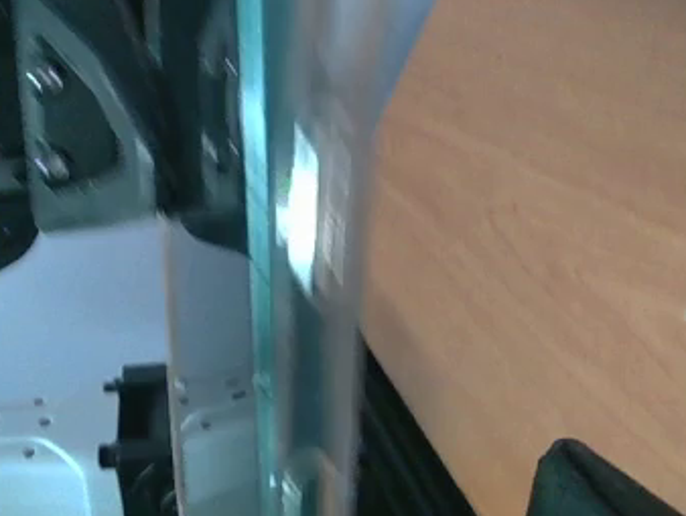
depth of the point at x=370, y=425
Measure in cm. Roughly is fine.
approximately 49 cm
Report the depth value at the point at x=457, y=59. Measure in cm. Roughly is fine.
approximately 54 cm
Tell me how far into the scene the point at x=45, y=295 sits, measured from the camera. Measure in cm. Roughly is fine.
approximately 69 cm
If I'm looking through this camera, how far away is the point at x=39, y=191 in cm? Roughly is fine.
approximately 18 cm
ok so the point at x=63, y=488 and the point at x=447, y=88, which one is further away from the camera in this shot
the point at x=447, y=88
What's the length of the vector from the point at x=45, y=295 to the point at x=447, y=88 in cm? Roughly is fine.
approximately 39 cm
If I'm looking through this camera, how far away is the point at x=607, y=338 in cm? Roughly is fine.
approximately 35 cm
